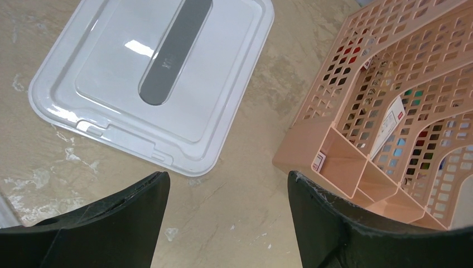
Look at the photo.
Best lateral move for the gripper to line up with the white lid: left.
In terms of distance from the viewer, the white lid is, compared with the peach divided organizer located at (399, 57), closer.
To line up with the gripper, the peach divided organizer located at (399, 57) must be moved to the left in this image.
